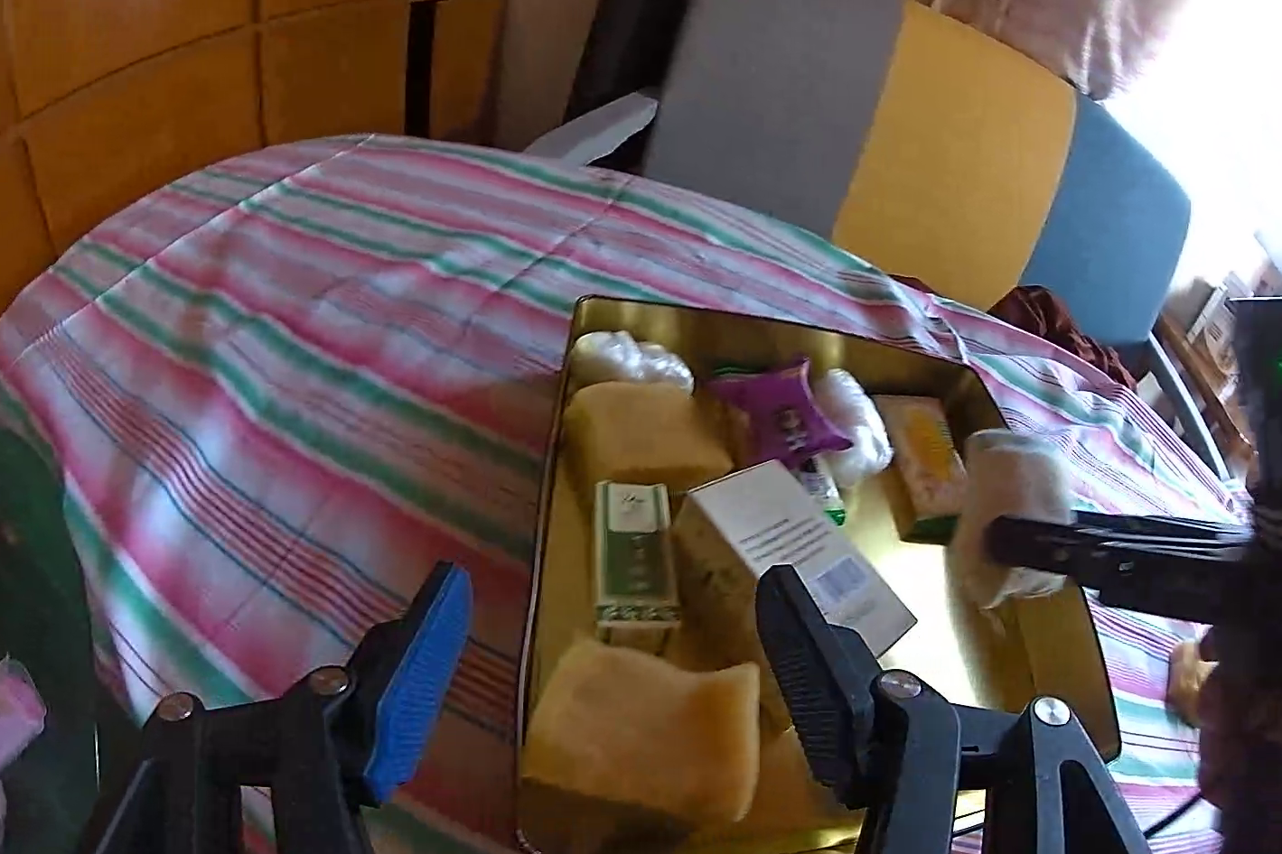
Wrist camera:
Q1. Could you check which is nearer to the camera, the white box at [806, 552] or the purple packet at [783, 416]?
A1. white box

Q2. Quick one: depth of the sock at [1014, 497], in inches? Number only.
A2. 7.3

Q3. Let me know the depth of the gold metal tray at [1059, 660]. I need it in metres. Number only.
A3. 0.206

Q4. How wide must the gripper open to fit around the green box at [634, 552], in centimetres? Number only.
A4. 3.2

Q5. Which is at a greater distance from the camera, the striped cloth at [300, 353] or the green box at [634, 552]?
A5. striped cloth

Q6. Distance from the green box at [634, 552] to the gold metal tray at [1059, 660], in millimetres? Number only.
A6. 245

